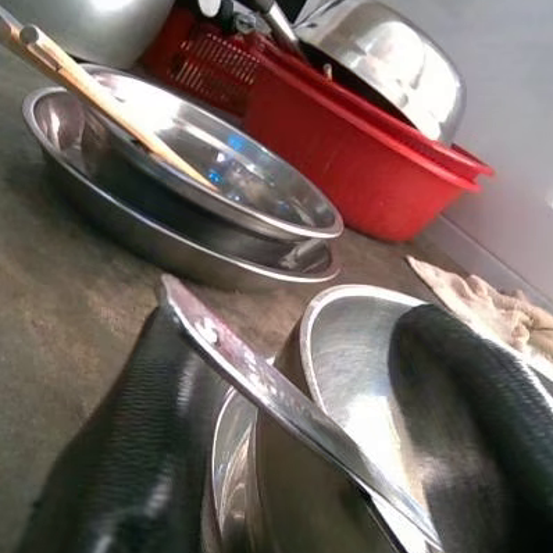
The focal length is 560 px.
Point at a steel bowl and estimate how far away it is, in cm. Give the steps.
Pixel: (356, 31)
Edge pixels: (318, 9), (463, 109)
Size in pixels = √((463 − 318)² + (109 − 9)²) = 176 px
Actual size ≈ 17.4 cm
Distance from the camera = focal length × actual size ÷ size in pixels = 560 × 17.4 ÷ 176 = 55.4 cm
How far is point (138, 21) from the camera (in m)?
0.526
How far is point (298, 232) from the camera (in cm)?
25.8
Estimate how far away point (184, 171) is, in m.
0.237
